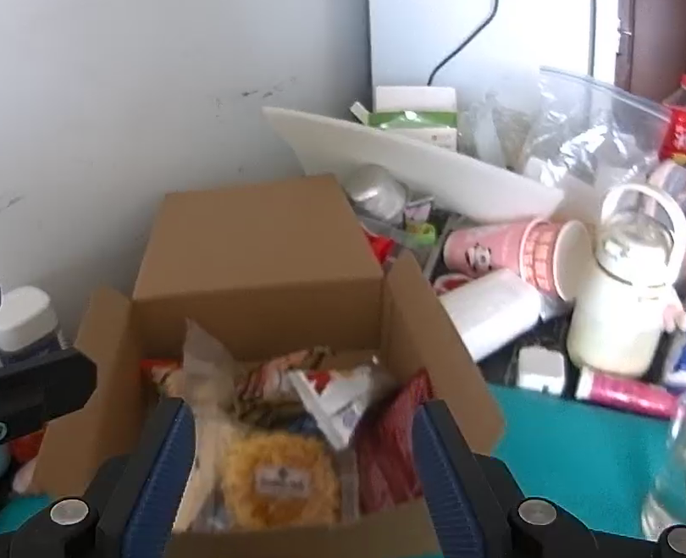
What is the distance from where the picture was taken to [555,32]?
0.86 metres

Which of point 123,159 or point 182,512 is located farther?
point 123,159

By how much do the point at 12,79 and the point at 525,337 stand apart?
61.4 cm

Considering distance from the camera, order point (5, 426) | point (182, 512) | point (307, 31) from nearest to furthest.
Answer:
1. point (5, 426)
2. point (182, 512)
3. point (307, 31)

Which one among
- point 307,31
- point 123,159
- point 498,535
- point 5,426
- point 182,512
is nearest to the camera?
point 498,535

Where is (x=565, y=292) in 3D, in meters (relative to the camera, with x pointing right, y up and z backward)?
(0.238, -0.015, -0.523)

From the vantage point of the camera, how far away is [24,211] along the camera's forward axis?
0.48 m

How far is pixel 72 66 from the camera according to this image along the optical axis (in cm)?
49.1

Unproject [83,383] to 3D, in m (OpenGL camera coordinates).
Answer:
(-0.072, -0.030, -0.132)

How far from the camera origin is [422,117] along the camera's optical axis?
0.72 metres

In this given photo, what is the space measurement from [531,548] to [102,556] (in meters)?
0.07

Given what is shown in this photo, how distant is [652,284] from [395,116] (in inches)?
17.18

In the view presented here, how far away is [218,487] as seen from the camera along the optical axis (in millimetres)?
323

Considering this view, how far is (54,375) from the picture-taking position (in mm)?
123

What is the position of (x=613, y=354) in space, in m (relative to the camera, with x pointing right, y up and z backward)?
(0.264, -0.073, -0.455)

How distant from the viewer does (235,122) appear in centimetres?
80.2

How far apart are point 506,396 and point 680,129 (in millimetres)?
567

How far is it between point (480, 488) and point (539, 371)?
1.385 feet

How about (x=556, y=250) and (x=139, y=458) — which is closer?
(x=139, y=458)

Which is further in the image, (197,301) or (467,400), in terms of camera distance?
(197,301)

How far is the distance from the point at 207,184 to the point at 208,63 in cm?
18.5

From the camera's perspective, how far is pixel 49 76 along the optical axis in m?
0.47

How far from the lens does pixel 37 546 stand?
0.205 ft
